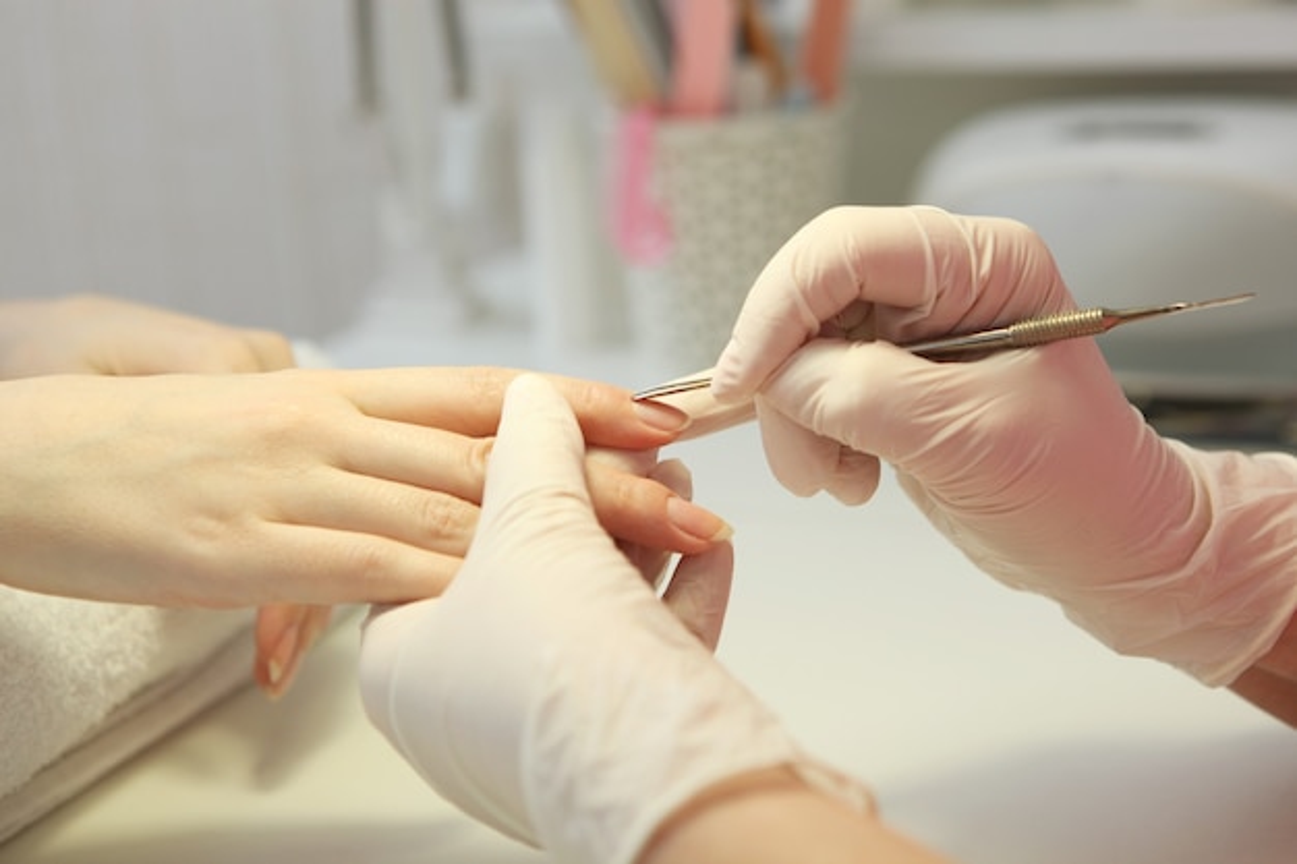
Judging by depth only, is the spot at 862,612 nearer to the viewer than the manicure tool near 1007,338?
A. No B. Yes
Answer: A.
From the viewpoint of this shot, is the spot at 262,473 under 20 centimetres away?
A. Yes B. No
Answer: B.
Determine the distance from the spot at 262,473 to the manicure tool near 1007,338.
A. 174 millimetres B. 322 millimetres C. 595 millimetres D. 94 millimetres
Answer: A.
